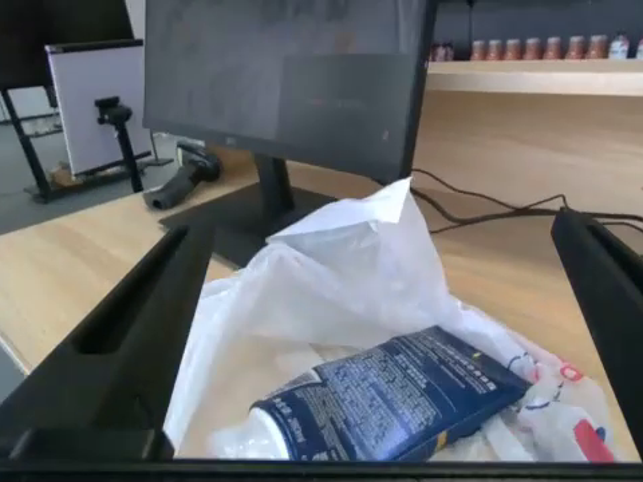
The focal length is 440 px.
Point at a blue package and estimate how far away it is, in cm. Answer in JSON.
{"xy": [385, 403], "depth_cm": 22.4}
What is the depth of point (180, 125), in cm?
53.8
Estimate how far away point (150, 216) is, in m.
0.595
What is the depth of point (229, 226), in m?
0.523
